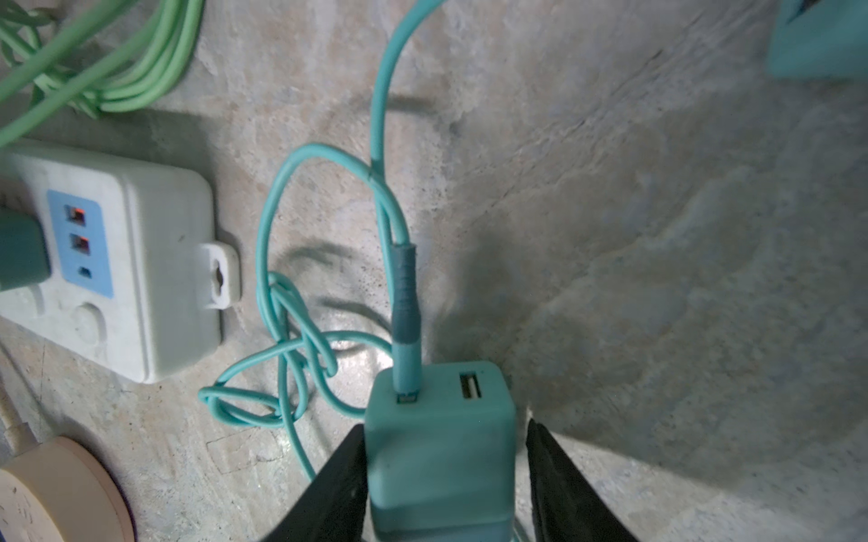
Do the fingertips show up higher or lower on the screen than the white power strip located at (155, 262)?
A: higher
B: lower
B
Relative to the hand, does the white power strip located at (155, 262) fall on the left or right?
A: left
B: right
A
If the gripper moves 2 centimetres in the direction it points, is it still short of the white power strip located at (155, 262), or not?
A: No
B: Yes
B
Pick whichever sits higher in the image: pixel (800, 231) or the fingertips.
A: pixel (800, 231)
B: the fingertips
A
